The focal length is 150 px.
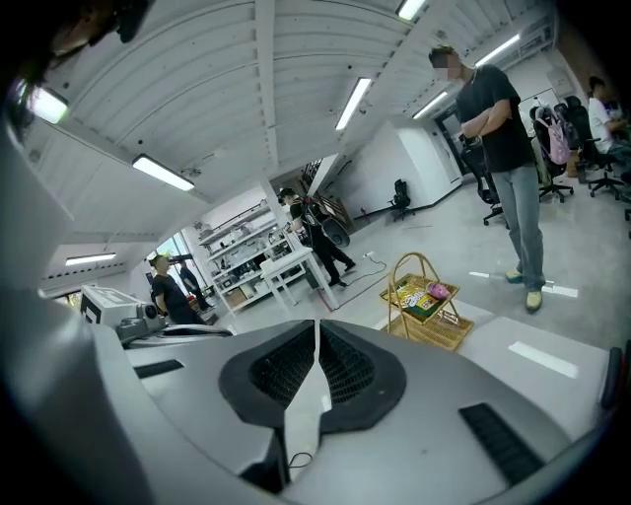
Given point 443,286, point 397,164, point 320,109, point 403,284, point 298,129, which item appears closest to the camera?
point 443,286

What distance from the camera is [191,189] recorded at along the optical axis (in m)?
2.387

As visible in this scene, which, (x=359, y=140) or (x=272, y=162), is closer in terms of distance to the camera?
(x=272, y=162)

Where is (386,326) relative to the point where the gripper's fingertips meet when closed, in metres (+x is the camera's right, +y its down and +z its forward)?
(0.273, 0.259, 0.401)

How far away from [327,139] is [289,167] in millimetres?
1244

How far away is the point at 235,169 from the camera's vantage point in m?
2.740

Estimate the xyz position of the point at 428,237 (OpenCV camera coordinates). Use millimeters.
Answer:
(1749, -148, 2056)

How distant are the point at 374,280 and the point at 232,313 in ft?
10.058

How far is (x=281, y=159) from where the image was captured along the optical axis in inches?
132.70

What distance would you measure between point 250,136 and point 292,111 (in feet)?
2.700

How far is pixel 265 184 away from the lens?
3.406 metres

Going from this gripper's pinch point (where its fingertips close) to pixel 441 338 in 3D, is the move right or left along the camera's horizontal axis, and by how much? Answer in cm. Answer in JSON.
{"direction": "right", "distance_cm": 39.3}

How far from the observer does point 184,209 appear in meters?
2.814

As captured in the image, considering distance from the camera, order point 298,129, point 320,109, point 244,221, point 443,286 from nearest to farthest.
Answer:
point 443,286, point 320,109, point 298,129, point 244,221

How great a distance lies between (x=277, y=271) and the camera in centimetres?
143.9

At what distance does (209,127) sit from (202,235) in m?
2.309

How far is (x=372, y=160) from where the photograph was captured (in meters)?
4.418

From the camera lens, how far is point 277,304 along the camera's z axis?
2.550 meters

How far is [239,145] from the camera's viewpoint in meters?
2.151

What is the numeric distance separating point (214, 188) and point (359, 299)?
12.112 ft

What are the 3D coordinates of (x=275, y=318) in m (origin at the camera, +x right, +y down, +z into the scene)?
(-0.641, 1.077, 2.073)

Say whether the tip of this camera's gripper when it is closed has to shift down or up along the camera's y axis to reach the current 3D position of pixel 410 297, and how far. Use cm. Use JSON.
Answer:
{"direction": "down", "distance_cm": 9.4}

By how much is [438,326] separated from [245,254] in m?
3.304

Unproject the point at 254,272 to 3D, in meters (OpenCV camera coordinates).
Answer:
(-1.399, 0.578, 3.122)

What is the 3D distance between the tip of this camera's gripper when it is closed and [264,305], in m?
3.098

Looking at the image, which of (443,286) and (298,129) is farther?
(298,129)

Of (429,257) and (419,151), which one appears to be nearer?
(429,257)
